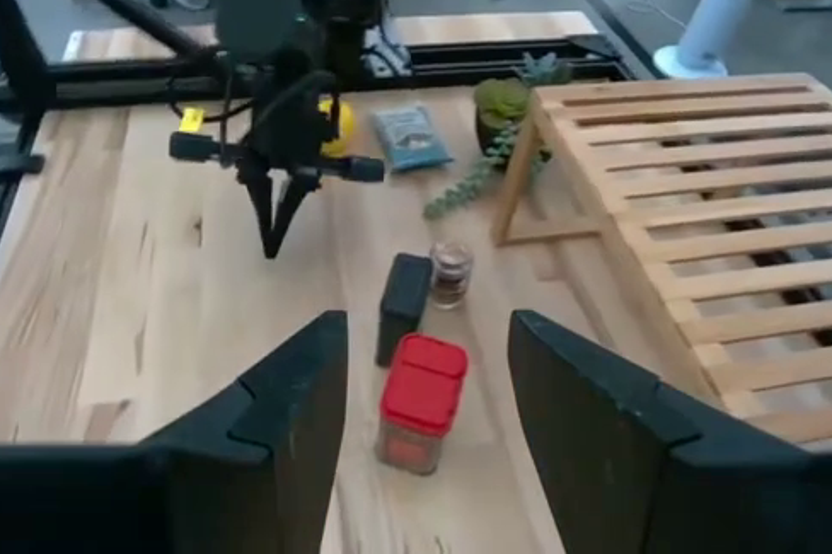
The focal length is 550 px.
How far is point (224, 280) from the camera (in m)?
0.498
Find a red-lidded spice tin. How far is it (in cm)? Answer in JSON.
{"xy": [420, 403], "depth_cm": 34.4}
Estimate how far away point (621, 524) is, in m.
0.068
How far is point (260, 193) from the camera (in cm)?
46.4
